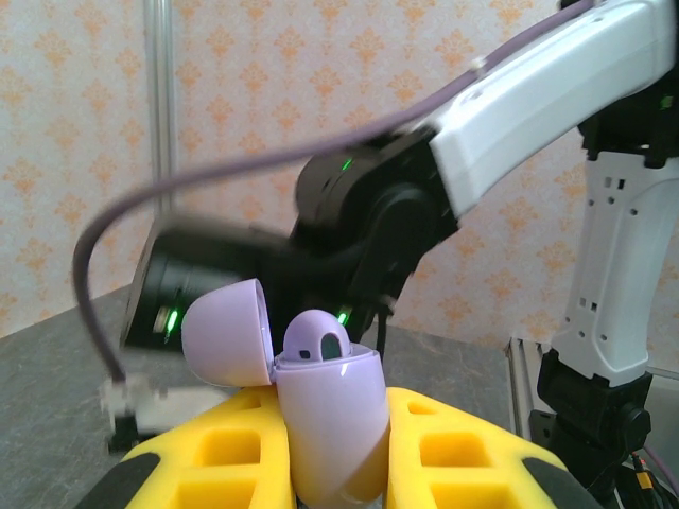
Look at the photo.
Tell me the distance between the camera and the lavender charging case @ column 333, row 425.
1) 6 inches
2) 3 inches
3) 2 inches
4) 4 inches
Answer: 2)
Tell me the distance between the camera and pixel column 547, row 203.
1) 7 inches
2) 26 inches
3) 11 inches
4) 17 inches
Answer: 2)
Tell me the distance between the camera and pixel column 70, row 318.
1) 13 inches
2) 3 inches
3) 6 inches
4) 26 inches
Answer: 4)
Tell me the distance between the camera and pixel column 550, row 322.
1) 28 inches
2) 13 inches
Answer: 1)
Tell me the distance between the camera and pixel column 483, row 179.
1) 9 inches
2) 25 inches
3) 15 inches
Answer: 1)
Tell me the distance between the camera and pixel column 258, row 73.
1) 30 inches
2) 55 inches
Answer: 1)
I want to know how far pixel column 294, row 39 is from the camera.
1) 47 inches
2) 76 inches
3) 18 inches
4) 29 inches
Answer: 4)
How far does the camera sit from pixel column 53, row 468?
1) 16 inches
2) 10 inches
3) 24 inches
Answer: 1)
